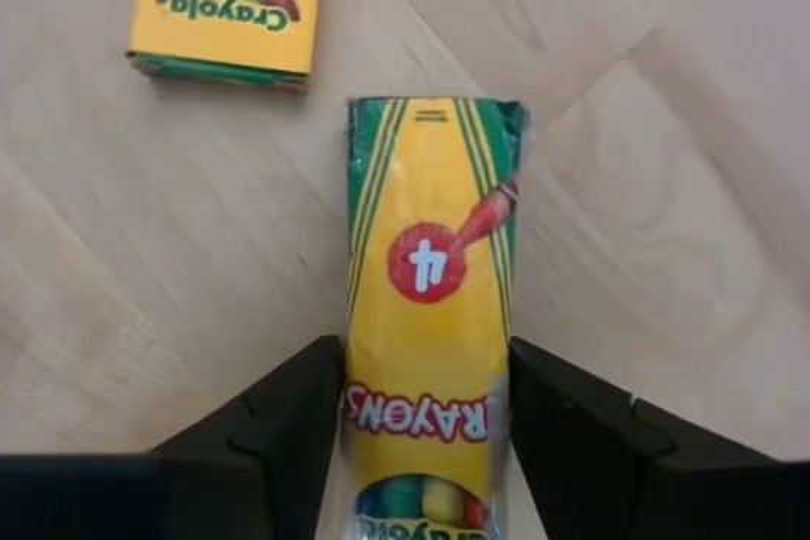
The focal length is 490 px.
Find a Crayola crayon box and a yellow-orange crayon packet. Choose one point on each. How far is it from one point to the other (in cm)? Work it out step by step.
Crayola crayon box: pixel (222, 39), depth ≈ 9.6 cm
Yellow-orange crayon packet: pixel (435, 144), depth ≈ 8.3 cm
Difference in the image plane ≈ 4.7 cm
Depth difference = 9.6 − 8.3 = 1.3 cm
Total distance = √(difference in the image plane² + depth difference²) = √(4.7² + 1.3²) = 4.9 cm
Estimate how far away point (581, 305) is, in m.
0.107
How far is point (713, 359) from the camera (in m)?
0.109
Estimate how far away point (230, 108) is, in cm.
10.5
